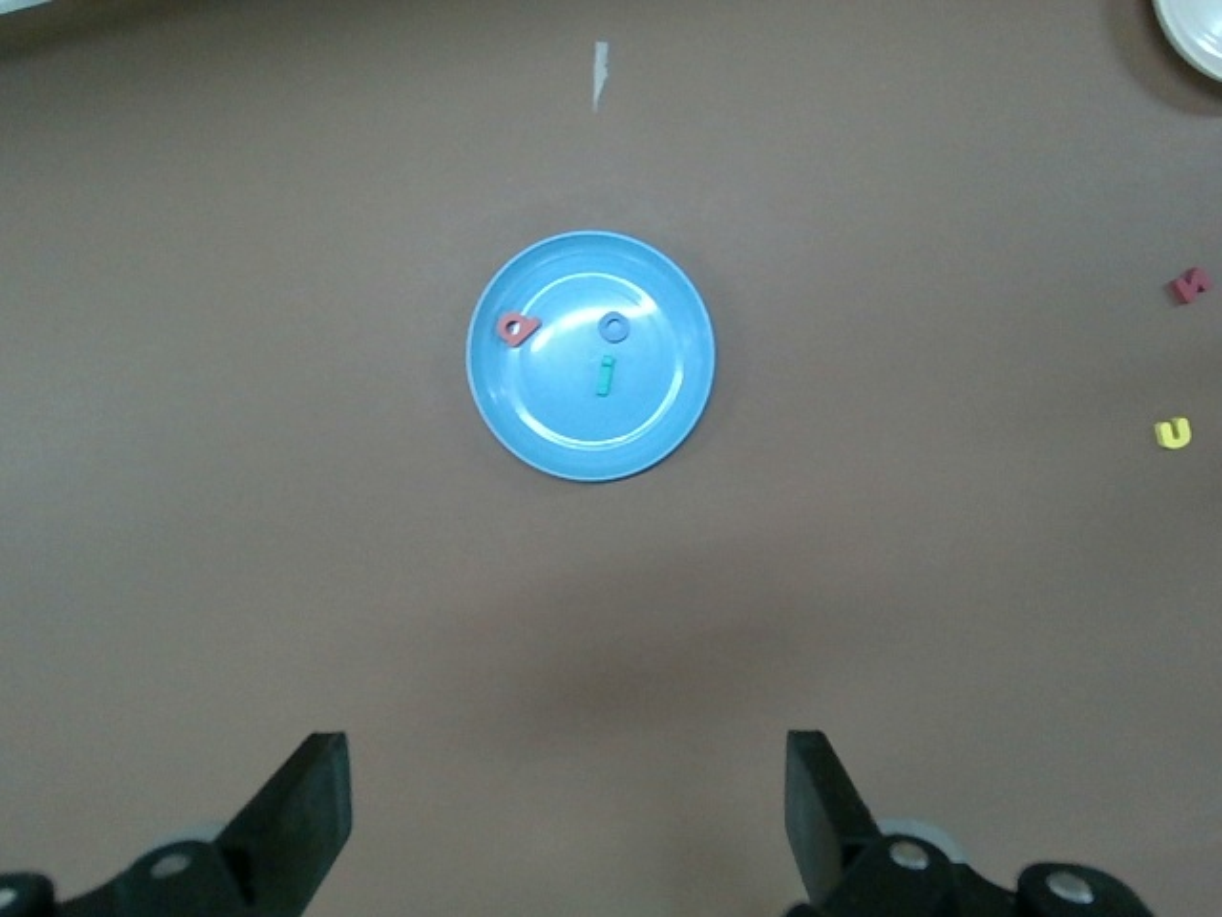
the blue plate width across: 7.8 in.
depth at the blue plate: 24.2 in.
